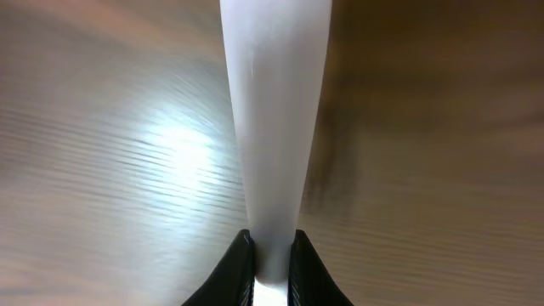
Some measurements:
Depth order question: does the spot at pixel (15, 255) come after the spot at pixel (390, 21) going away from the camera?
yes
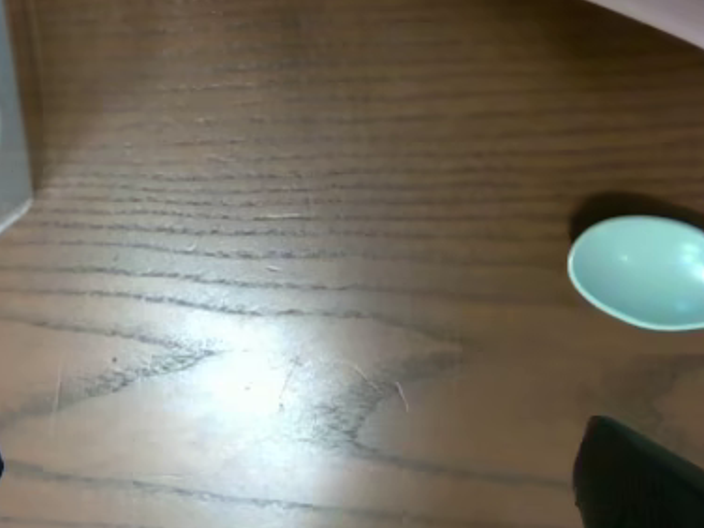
Depth order question: does the spot at pixel (454, 369) come after the spot at pixel (661, 113) going away from the camera?
yes
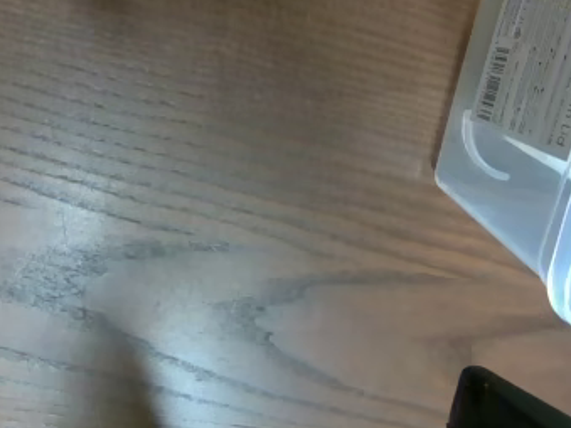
Depth order question: does the spot at pixel (41, 326) come after the spot at pixel (437, 358) going away from the camera?
no
